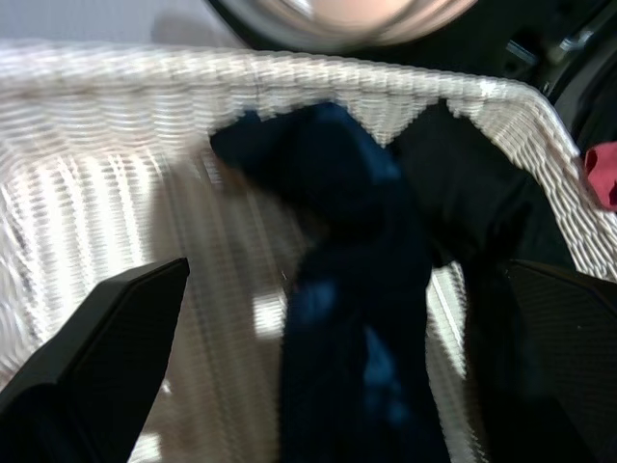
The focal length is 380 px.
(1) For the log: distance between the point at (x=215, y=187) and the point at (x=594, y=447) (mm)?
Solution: About 217 mm.
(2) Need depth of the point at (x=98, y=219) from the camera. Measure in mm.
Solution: About 215 mm.
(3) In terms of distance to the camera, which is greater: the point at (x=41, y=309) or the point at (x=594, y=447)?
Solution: The point at (x=41, y=309).
